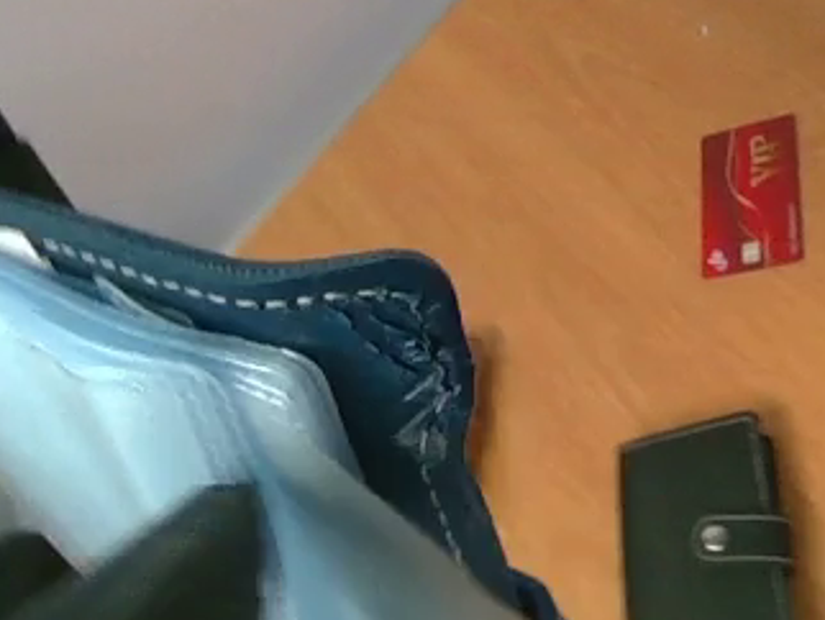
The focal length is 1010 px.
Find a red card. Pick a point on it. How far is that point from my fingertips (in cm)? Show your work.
Where the fingertips would meet: at (563, 536), depth ≈ 9.5 cm
Red card: at (749, 162), depth ≈ 52.2 cm
Forward = object depth − fingertip depth = 52.2 − 9.5 = 42.7 cm
Right of the fingertips ≈ 9.9 cm
Down from the fingertips ≈ -4.3 cm
Total distance = √(forward² + right² + down²) = √(42.7² + 9.9² + (-4.3)²) = 44.0 cm
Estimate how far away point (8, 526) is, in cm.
71.6
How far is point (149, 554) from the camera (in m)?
0.075
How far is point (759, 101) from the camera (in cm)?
53.7
